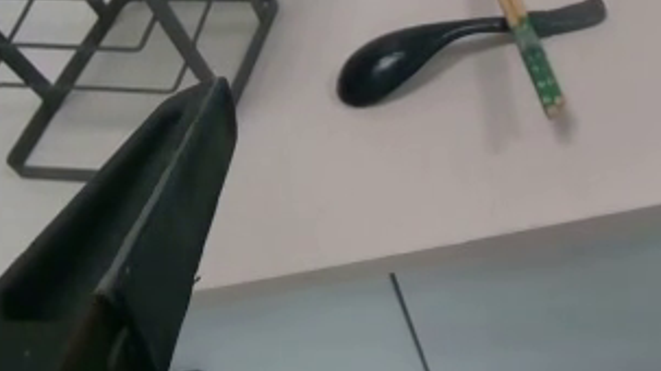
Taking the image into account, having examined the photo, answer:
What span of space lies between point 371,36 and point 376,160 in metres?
0.096

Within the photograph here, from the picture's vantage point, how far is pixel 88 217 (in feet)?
0.320

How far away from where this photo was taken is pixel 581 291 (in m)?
0.409

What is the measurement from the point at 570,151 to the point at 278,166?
152mm

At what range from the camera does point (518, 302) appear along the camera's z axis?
411 millimetres

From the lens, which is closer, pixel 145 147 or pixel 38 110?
pixel 145 147

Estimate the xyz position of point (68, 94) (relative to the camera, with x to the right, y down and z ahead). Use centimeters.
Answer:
(-15.2, -5.5, 44.7)

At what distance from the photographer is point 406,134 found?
0.377 meters

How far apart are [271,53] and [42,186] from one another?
0.143m

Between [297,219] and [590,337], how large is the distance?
236 millimetres

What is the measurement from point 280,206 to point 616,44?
0.208 m

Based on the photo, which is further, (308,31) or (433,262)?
(308,31)

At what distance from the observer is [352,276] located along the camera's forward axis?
34.8cm

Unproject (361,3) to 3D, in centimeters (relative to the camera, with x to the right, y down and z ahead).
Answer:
(1.9, -11.6, 44.9)

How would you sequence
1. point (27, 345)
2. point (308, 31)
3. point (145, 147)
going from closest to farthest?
1. point (27, 345)
2. point (145, 147)
3. point (308, 31)

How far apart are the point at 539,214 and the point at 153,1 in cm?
20.1

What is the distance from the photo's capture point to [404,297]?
39.3 centimetres

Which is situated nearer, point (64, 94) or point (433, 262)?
point (433, 262)

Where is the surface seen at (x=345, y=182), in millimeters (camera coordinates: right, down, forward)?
(8, -2, 368)

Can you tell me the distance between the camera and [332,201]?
1.193 ft

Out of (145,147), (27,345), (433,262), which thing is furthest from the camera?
(433,262)

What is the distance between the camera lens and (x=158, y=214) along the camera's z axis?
0.330 ft

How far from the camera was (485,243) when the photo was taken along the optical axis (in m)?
0.334
